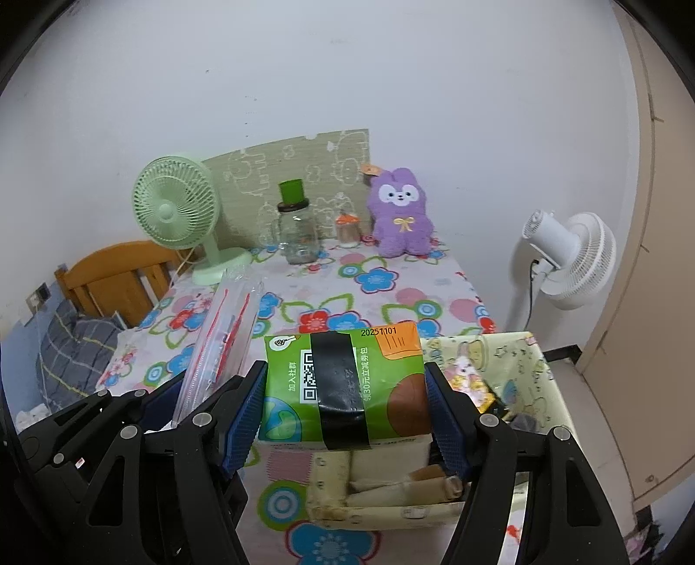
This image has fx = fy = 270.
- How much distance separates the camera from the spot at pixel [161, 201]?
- 41.6 cm
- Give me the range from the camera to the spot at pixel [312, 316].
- 43.9 cm
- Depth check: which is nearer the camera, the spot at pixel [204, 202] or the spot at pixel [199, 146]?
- the spot at pixel [204, 202]
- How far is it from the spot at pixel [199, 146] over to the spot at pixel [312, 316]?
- 56.2 cm
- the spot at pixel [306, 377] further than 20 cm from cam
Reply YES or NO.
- NO
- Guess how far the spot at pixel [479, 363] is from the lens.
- 23.4 cm
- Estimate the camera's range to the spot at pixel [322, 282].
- 52.3 cm
